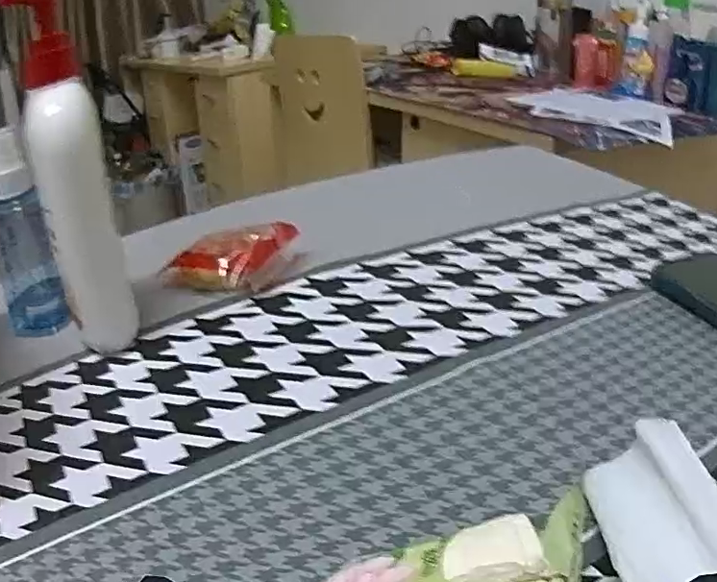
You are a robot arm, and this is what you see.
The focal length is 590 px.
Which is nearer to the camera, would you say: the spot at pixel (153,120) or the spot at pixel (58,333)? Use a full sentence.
Out of the spot at pixel (153,120) and the spot at pixel (58,333), closest to the camera is the spot at pixel (58,333).
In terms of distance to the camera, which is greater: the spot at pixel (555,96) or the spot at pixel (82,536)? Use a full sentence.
In this photo, of the spot at pixel (555,96) and the spot at pixel (82,536), the more distant one is the spot at pixel (555,96).
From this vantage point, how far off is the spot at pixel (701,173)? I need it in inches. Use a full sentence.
The estimated depth of the spot at pixel (701,173) from the camera is 36.9 inches.
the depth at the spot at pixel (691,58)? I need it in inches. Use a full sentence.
In this image, the depth of the spot at pixel (691,58) is roughly 37.6 inches.
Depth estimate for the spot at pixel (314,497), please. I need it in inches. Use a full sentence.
Judging by eye, the spot at pixel (314,497) is 8.2 inches from the camera.
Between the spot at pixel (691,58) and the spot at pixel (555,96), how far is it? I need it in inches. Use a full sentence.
The spot at pixel (555,96) and the spot at pixel (691,58) are 12.5 inches apart.
